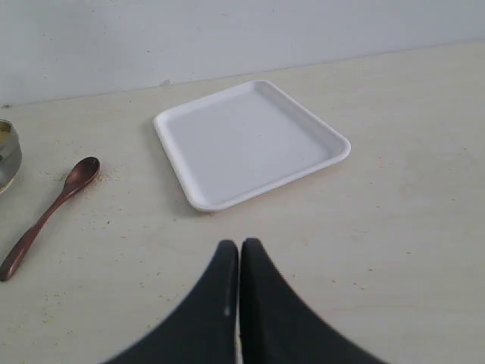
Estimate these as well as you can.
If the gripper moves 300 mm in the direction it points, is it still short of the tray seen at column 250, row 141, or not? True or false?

true

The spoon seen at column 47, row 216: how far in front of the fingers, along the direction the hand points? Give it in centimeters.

Something like 27.4 cm.

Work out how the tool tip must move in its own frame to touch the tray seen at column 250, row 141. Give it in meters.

Using the gripper's own axes, the move from the fingertips to the tray seen at column 250, row 141 is 0.017 m to the right, 0.068 m down and 0.366 m forward.

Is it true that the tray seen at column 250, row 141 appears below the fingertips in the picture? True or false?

False.

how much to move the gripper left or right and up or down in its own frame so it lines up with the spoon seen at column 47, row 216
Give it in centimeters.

You'd move 21.1 cm to the left and 12.7 cm down.

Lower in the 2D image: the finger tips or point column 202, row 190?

The finger tips are lower in the 2D image.

